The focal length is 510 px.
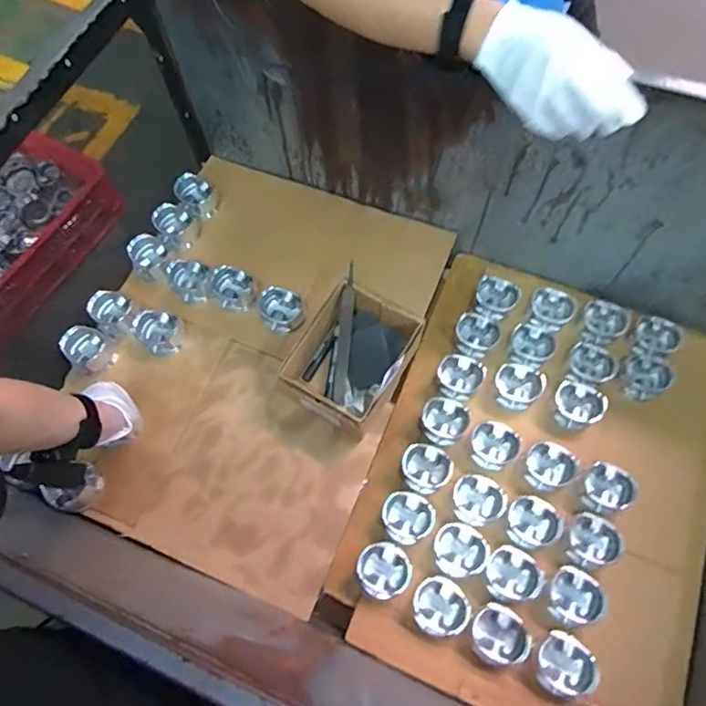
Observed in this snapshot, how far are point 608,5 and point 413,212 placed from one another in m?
1.605

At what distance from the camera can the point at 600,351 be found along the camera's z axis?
87.0cm

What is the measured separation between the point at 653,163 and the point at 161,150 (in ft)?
4.051

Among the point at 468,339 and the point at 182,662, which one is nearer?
the point at 182,662

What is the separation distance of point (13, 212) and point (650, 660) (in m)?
1.655

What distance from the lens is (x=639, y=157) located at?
68.0cm

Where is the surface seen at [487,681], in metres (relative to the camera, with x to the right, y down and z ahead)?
(0.180, 0.439, 0.681)

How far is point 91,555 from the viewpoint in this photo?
2.100 feet

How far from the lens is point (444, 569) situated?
763mm

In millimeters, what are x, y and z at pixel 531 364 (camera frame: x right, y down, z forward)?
(303, 19, 865)

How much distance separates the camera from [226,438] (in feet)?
2.641

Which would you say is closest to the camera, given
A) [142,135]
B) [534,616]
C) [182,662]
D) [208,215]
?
[182,662]

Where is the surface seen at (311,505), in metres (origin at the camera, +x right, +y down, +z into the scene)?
(-0.062, 0.227, 0.757)

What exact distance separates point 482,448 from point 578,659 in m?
0.308

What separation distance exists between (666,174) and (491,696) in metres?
0.730

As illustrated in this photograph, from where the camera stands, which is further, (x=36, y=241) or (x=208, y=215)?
(x=36, y=241)

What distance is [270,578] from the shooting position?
0.725 metres

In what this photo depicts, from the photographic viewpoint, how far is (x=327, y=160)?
936 millimetres

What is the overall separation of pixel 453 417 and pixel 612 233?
0.386m

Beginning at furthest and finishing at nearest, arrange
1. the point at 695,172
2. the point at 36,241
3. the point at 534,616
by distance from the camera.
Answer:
the point at 36,241 → the point at 534,616 → the point at 695,172

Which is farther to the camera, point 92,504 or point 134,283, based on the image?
point 134,283

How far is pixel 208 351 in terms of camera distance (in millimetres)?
863

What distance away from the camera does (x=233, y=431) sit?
808 millimetres
